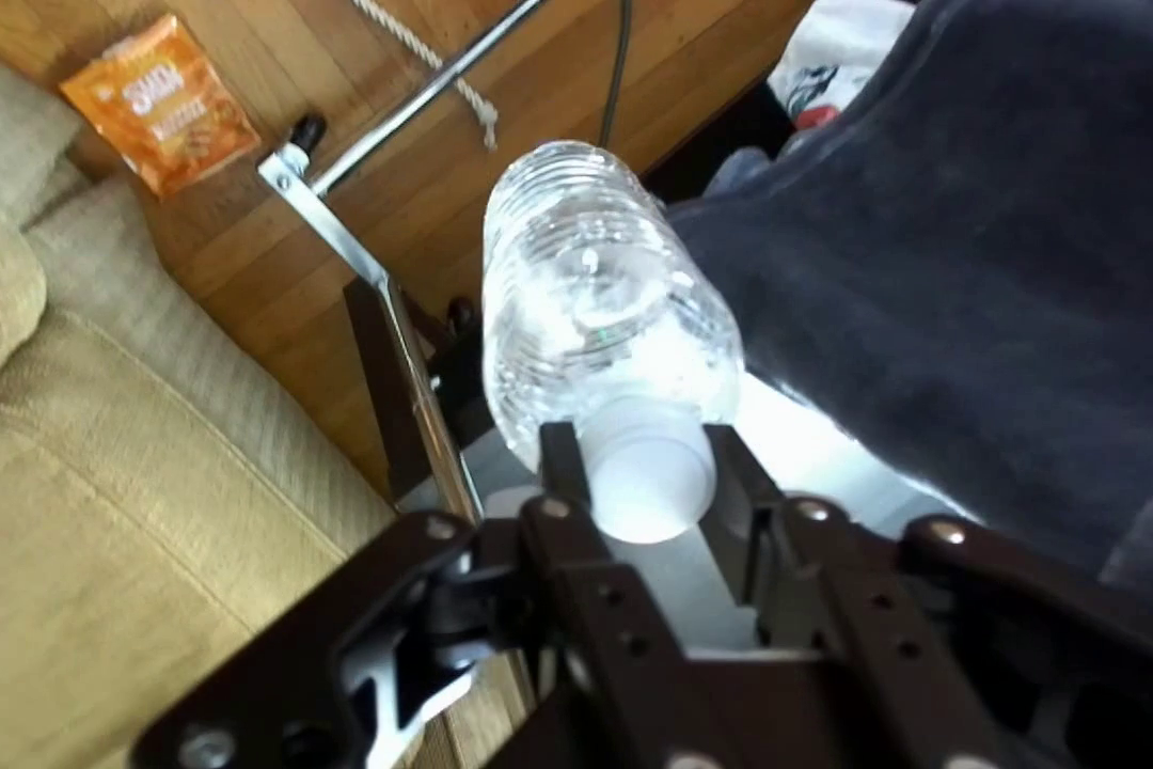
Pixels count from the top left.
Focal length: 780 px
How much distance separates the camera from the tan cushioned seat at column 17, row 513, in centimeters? Its depth is about 52.2 cm.
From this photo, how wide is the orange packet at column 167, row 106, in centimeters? Around 13.6 cm, I'd say.
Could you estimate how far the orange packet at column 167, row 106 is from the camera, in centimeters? 82.9 cm from the camera.
